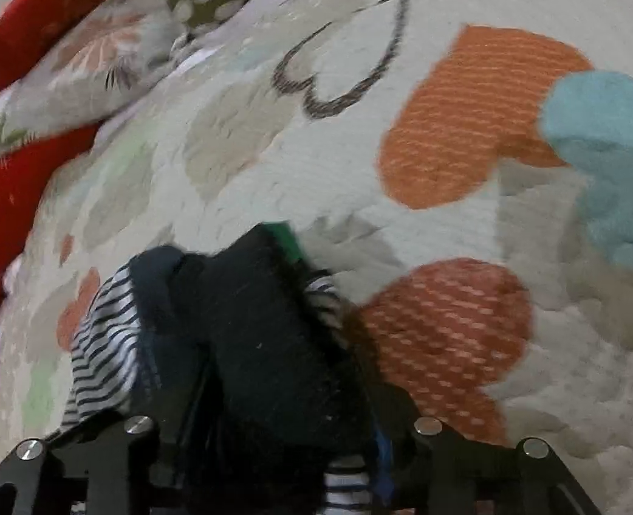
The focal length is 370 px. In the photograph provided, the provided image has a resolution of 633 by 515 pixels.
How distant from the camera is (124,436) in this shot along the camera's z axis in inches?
2.48

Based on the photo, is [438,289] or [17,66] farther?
[17,66]

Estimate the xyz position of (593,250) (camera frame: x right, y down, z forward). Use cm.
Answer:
(9.4, -0.2, 10.0)

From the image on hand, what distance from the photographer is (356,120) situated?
191 millimetres

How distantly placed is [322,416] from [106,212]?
348 millimetres

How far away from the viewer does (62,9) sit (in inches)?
18.02

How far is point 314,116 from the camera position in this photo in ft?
0.706

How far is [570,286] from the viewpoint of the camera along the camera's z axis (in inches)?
3.98

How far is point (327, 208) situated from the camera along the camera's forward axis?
0.579ft

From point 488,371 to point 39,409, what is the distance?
0.374 m

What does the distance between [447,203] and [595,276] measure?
64 millimetres

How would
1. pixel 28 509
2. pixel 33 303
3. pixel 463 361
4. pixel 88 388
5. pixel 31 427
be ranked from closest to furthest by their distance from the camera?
pixel 28 509, pixel 463 361, pixel 88 388, pixel 31 427, pixel 33 303

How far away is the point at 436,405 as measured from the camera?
0.363 feet

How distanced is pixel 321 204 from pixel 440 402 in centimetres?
10.7

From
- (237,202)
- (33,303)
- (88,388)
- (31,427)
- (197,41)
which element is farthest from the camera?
(197,41)

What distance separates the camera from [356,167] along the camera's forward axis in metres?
0.177

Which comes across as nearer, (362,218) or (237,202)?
(362,218)

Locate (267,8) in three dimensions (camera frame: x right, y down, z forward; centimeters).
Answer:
(-5.0, -29.5, 37.0)

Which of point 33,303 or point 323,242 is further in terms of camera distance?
point 33,303

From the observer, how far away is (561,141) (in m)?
0.118

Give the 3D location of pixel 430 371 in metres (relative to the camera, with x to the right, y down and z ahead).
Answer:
(0.039, 0.038, 0.117)

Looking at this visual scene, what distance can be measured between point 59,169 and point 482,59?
660mm

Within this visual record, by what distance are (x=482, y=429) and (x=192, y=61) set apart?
506mm
